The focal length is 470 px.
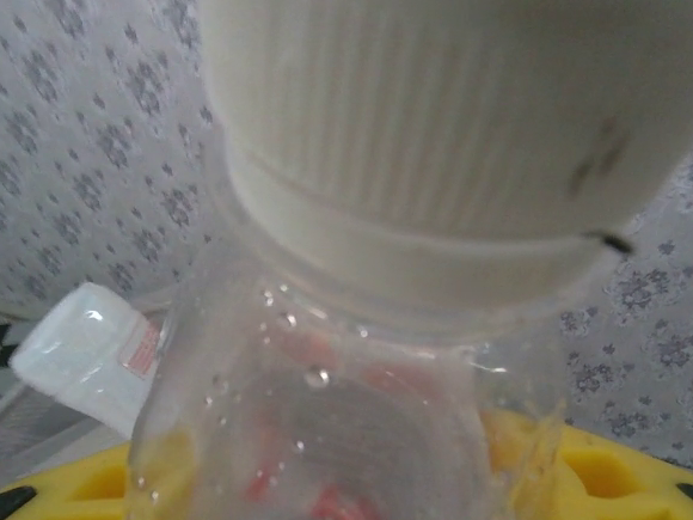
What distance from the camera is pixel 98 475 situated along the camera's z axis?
0.067m

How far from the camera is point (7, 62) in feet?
1.469

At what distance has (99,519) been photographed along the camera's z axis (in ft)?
0.187

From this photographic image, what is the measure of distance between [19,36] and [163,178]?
0.174m

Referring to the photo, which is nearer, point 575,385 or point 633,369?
point 633,369

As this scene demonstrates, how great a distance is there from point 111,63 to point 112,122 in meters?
0.061

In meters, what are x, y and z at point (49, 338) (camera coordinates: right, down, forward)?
(-0.137, 0.036, 0.214)

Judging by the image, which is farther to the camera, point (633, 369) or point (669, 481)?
point (633, 369)

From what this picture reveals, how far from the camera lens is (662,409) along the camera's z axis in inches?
19.29

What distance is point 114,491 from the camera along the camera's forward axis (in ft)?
0.211

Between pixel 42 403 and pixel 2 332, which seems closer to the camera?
pixel 42 403

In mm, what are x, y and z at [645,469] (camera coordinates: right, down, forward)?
(43, 30, 66)

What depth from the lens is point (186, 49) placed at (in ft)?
1.274

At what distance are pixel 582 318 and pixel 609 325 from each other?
0.026 metres

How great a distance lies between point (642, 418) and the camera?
0.506 meters

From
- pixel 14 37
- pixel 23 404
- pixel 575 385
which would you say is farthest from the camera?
pixel 575 385

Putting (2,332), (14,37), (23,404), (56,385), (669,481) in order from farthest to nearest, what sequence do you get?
(2,332) → (14,37) → (23,404) → (56,385) → (669,481)

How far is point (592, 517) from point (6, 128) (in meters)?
0.624

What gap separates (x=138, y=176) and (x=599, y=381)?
536mm

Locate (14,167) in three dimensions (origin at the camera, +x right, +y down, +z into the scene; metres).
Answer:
(-0.387, -0.107, 0.540)

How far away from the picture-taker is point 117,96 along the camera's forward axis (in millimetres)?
437

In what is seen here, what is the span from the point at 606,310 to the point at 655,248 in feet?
0.254

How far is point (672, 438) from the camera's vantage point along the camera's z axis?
51.1 cm
